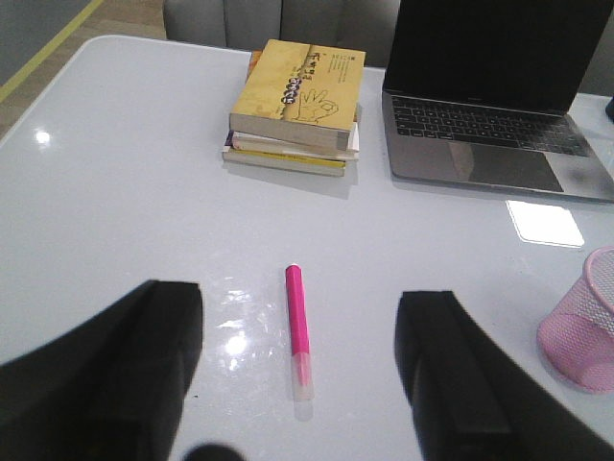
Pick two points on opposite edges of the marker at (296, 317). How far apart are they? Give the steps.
Real span ≈ 12.6 cm
Opposite edges: (292, 264), (304, 400)
Apparent span = √((304 − 292)² + (400 − 264)²) = 137 px
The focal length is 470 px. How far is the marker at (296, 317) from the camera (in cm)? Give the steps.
Depth = focal length × real span ÷ apparent span = 470 × 12.6 ÷ 137 = 43.2 cm
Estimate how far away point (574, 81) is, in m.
0.729
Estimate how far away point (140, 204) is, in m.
0.517
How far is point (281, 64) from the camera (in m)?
0.651
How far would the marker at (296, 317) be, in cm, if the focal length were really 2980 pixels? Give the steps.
Depth = focal length × real span ÷ apparent span = 2980 × 12.6 ÷ 137 = 274.1 cm
